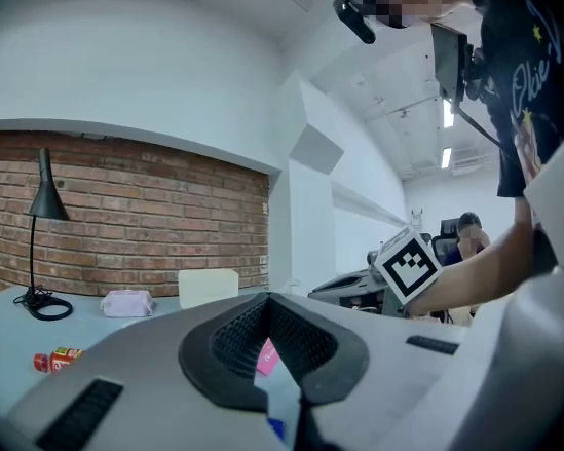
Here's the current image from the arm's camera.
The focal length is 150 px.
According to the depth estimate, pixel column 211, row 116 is 57.6 centimetres from the camera.
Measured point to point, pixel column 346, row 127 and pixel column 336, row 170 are 92.1 centimetres apart.
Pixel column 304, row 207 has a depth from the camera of 84.6 centimetres.
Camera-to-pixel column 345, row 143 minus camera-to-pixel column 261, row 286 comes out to 70.6 centimetres.
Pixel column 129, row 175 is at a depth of 44.9 centimetres.
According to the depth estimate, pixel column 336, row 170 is 126.7 centimetres from the camera.
